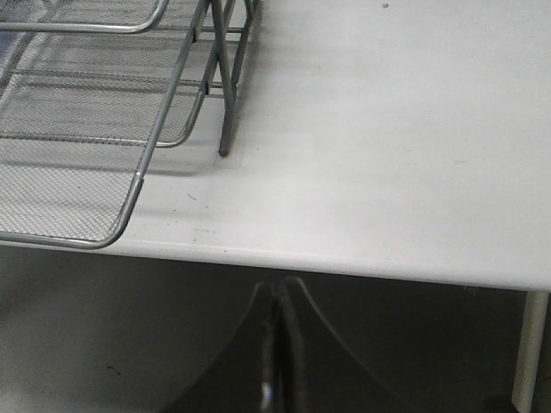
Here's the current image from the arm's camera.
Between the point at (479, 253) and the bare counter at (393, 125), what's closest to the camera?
the point at (479, 253)
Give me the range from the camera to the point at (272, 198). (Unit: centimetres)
43.4 centimetres
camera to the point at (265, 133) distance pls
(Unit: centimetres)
48.0 centimetres
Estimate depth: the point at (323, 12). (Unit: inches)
23.2 inches
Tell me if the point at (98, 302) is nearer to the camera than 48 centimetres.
no
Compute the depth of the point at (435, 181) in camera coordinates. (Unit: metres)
0.434 metres
